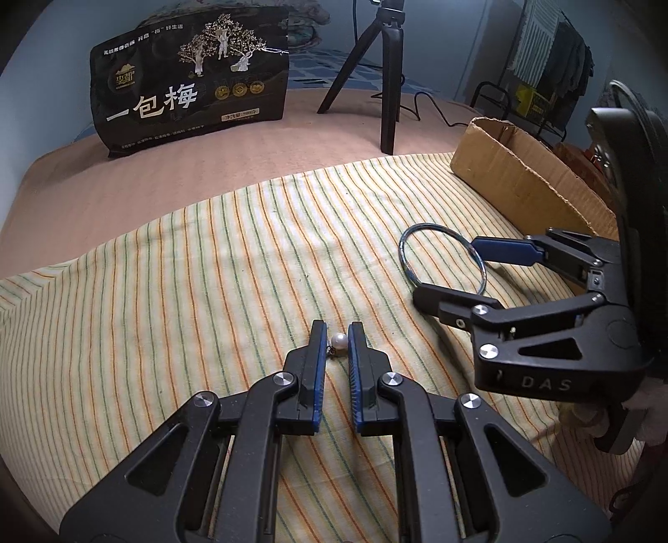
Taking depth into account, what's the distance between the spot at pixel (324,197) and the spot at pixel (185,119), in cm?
about 19.4 cm
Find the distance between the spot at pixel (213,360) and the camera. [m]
about 0.104 m
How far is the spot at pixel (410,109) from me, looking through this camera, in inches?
about 14.7 in
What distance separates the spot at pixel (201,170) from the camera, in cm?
about 19.5 cm
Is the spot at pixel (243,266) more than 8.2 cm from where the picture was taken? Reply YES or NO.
YES
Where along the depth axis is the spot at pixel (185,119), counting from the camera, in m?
about 0.215 m
